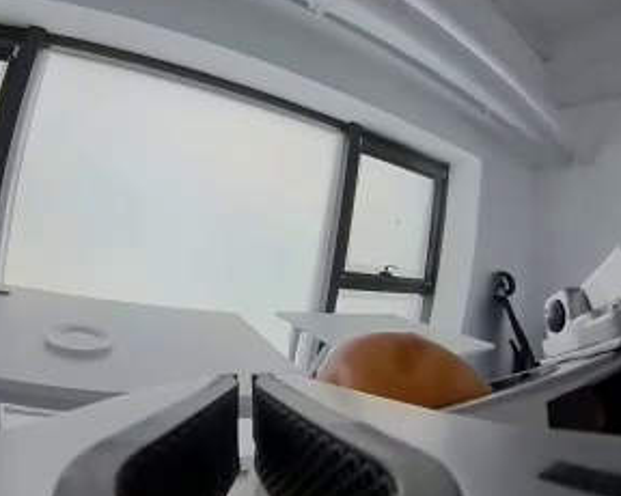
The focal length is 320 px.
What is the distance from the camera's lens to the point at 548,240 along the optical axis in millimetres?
2468

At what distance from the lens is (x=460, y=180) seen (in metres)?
2.123

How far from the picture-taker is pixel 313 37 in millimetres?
1271

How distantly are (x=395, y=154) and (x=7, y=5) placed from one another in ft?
6.808

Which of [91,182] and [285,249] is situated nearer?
[91,182]

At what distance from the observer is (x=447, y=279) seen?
2.137 metres

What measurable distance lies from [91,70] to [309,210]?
1.263m

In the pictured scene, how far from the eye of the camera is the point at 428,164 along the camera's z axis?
2.102 m

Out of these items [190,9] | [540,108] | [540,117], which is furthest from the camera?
[540,117]

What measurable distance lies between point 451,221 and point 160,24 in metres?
2.016

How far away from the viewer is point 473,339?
1354mm

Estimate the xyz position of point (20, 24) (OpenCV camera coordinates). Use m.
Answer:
(-1.153, -0.905, 0.810)

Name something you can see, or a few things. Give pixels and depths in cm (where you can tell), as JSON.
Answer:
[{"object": "orange dome", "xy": [406, 369]}, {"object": "small white plate", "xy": [78, 339], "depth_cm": 57.8}]

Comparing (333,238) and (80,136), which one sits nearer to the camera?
(80,136)

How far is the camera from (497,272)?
7.269 ft

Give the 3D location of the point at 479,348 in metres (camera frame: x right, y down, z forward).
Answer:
(0.675, 0.401, 1.247)

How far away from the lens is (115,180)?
3.910 feet

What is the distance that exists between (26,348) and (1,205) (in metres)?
0.847
